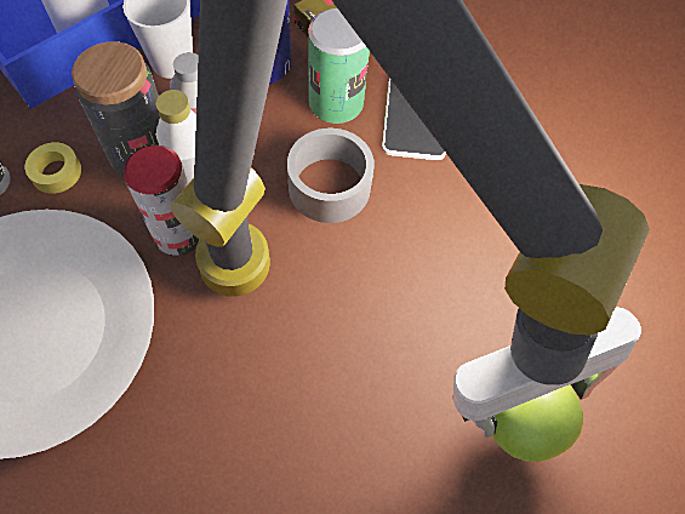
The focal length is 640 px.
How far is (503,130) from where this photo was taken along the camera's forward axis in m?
0.29

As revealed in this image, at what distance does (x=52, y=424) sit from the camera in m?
0.58

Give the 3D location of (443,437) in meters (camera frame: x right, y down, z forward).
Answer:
(0.094, 0.168, 0.613)

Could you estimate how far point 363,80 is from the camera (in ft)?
2.35

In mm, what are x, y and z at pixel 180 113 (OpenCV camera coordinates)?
(-150, -133, 585)

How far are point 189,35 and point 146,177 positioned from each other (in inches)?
10.34

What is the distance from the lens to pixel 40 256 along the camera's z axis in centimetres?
66.7

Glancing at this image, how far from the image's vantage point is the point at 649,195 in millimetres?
739

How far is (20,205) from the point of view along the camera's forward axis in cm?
70.0

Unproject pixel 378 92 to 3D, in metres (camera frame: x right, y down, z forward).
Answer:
(0.044, -0.202, 0.788)

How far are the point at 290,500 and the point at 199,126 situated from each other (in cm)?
34.9

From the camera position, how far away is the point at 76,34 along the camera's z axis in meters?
0.72

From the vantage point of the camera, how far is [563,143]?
2.511 ft

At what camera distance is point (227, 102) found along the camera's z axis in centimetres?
37.3
